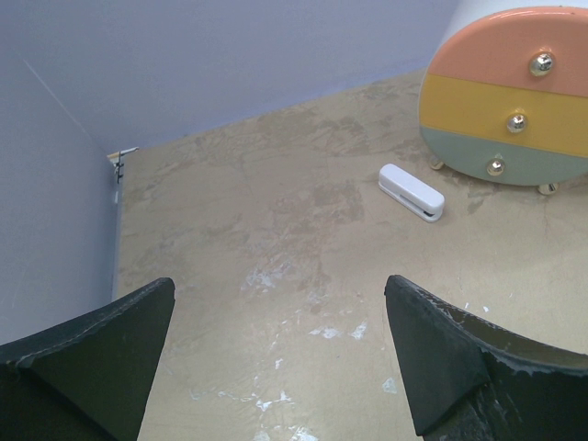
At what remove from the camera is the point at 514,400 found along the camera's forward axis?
6.3 centimetres

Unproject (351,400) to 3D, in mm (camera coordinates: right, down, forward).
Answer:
(60, 202, 406)

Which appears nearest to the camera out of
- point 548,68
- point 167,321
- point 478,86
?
point 167,321

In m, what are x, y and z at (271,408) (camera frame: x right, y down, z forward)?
(-0.032, 0.216, 0.415)

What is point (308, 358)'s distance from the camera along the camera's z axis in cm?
43.8

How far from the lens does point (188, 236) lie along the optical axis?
56.7 centimetres

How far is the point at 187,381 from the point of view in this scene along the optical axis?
0.446 meters

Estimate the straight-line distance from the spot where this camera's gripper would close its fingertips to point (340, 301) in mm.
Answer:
337

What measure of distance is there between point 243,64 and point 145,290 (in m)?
0.599

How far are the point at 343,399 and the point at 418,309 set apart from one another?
1.138 ft

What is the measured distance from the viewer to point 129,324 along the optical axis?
0.350 feet

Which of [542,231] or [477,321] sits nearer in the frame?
[477,321]

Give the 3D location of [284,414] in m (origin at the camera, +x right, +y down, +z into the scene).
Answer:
(-0.017, 0.220, 0.409)

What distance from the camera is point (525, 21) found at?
336 mm

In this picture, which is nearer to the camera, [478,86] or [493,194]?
[478,86]

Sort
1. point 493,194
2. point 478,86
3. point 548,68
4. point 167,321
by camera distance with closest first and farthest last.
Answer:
point 167,321
point 548,68
point 478,86
point 493,194

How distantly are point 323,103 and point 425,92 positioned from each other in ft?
0.912

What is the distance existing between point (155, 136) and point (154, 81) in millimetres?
118

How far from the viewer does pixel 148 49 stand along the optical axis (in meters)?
0.577

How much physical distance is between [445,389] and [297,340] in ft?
1.243

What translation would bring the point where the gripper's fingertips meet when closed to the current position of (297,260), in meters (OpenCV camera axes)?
(0.006, 0.028, 0.365)

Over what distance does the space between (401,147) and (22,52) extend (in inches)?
23.93

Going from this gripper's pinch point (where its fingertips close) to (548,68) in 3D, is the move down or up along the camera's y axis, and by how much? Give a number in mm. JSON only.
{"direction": "up", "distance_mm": 177}

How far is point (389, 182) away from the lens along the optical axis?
20.61 inches

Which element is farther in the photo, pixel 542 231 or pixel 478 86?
pixel 542 231

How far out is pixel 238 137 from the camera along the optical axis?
2.208 ft

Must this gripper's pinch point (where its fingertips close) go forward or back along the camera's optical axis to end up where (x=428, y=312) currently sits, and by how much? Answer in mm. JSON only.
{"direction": "back", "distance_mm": 47}
